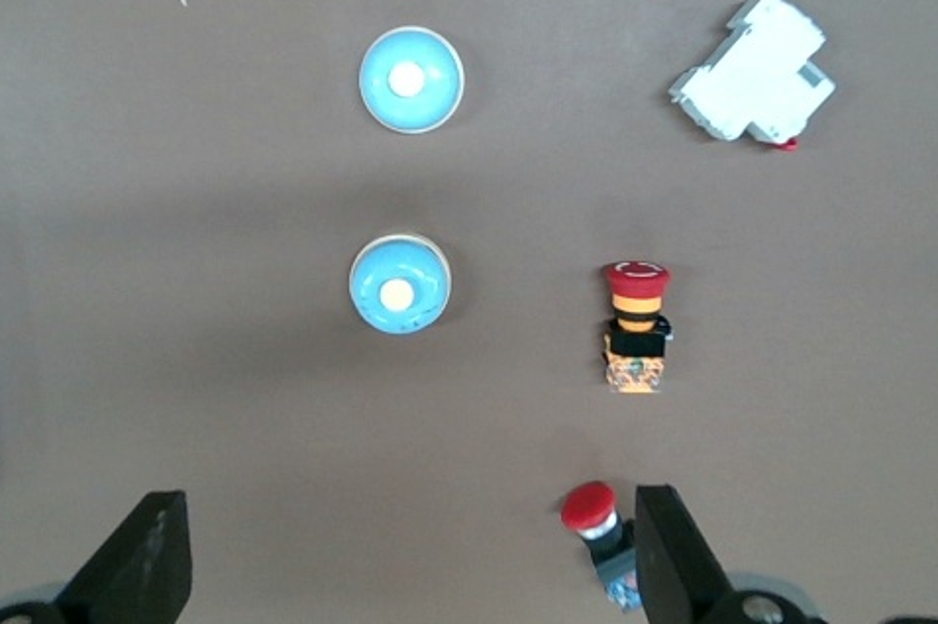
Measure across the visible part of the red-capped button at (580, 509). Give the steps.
Actual size ≈ 3.7 cm
Opposite edges: (561, 519), (612, 494)
Size in the image = √((612 − 561)² + (519 − 494)²) = 57 px
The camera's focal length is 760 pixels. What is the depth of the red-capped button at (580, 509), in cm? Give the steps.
Depth = focal length × actual size ÷ size in the image = 760 × 3.7 ÷ 57 = 49.3 cm
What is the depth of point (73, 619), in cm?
11.2
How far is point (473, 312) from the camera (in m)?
0.494
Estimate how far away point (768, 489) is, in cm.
50.6
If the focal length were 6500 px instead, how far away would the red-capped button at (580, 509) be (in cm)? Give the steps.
Depth = focal length × actual size ÷ size in the image = 6500 × 3.7 ÷ 57 = 421.9 cm
